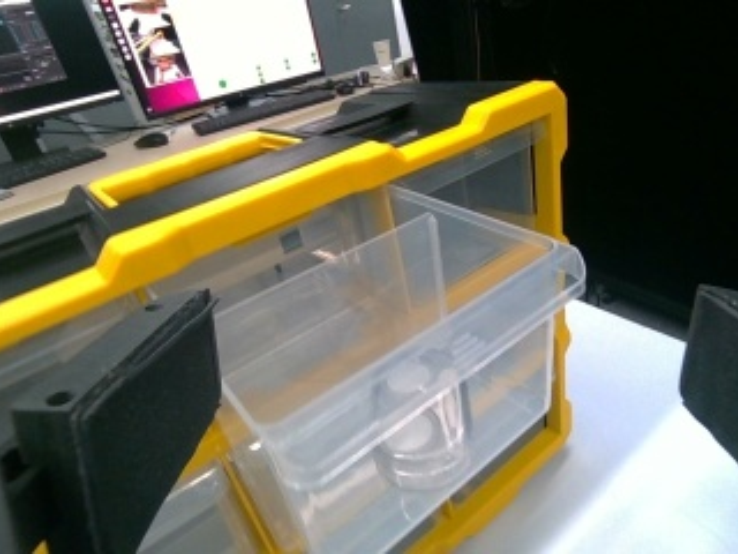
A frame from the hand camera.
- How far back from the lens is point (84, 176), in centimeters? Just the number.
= 124.7
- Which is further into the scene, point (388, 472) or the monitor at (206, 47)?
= monitor at (206, 47)
